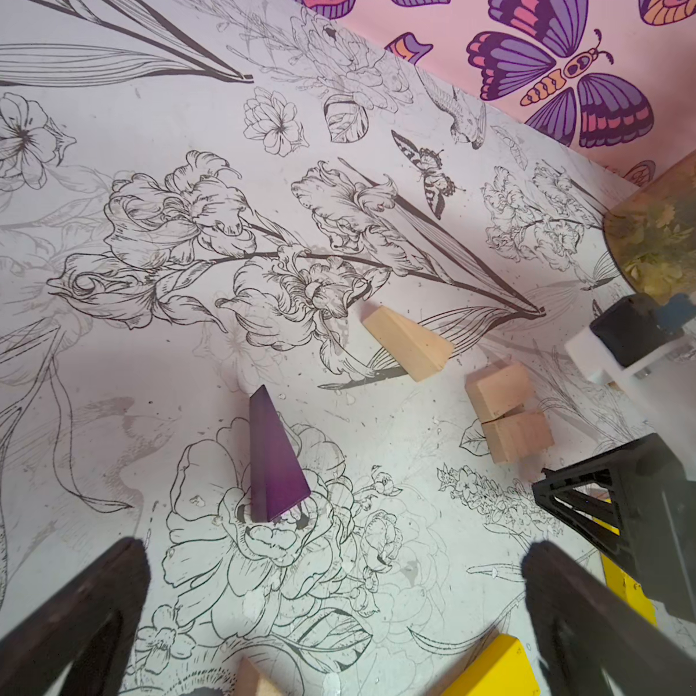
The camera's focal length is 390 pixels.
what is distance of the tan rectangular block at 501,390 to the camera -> ~312 millimeters
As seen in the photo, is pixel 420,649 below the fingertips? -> yes
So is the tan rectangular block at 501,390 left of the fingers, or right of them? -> right
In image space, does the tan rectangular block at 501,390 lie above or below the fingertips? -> above
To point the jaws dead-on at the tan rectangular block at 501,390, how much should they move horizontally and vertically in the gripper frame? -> right 130 millimeters, then down 85 millimeters
